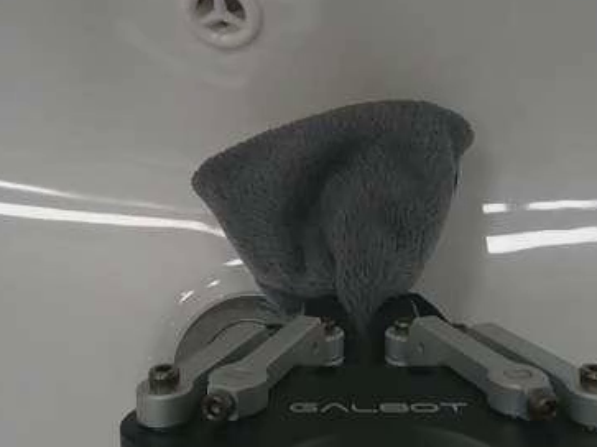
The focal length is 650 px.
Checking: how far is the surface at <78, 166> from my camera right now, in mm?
287 mm.
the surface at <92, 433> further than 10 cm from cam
Yep.
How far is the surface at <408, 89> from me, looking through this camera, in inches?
9.0 in.
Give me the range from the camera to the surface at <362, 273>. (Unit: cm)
17.3 cm.
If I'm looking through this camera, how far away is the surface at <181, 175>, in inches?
11.0 in.
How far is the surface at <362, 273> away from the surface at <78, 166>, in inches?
6.6 in.
